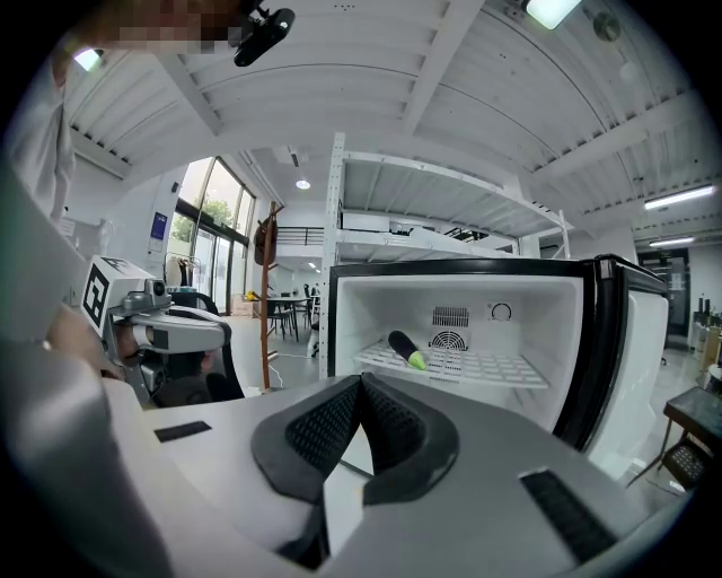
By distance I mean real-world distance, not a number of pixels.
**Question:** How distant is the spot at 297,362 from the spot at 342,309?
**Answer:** 211.3 cm

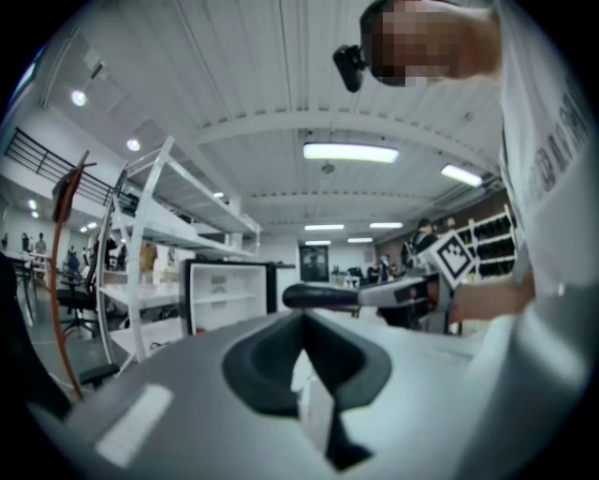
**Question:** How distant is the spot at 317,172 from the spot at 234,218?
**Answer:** 164.1 cm

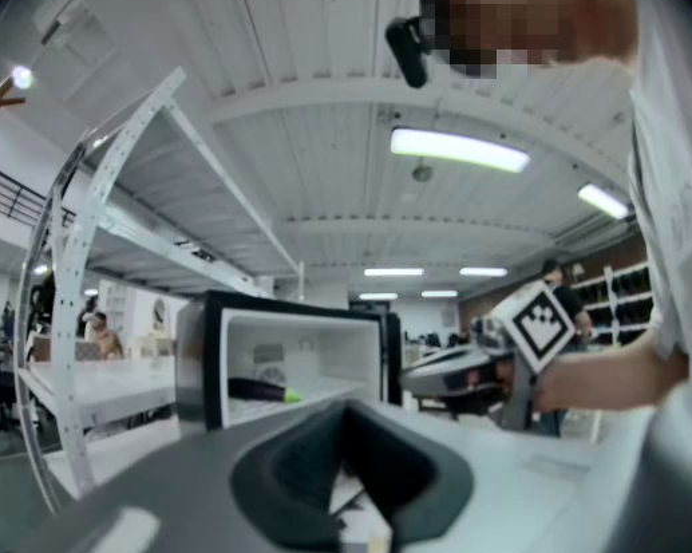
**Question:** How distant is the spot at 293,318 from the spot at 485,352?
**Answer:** 26.4 cm

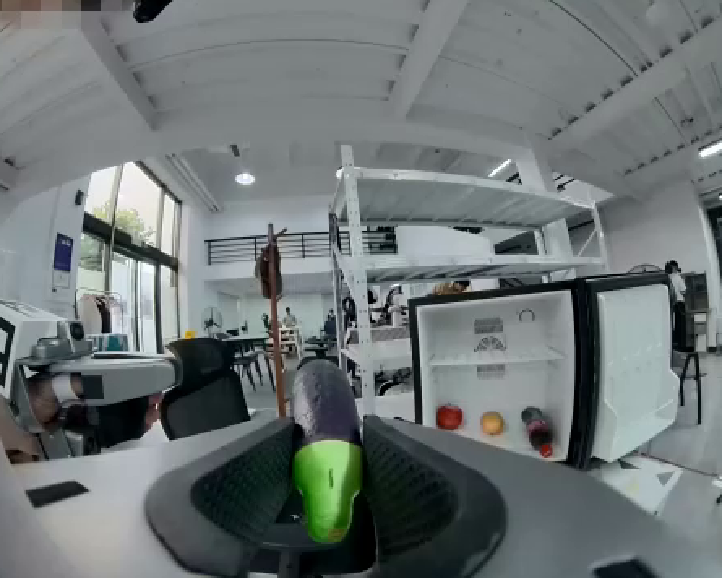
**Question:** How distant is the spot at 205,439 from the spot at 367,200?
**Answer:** 137.9 cm

